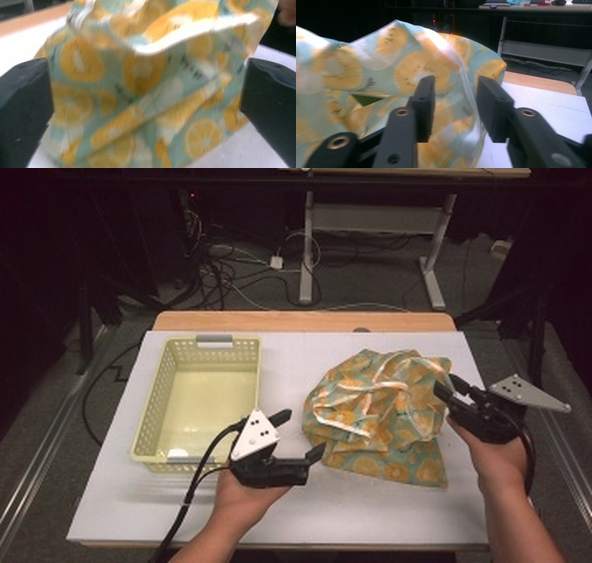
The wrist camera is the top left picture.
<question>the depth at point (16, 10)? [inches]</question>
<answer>65.3in</answer>
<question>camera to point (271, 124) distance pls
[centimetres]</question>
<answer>8.9cm</answer>
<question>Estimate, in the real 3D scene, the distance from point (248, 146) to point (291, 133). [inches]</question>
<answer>8.3in</answer>
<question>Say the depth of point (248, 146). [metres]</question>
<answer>0.273m</answer>
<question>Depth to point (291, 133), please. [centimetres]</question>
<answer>8.0cm</answer>
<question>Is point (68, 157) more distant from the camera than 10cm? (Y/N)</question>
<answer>Y</answer>
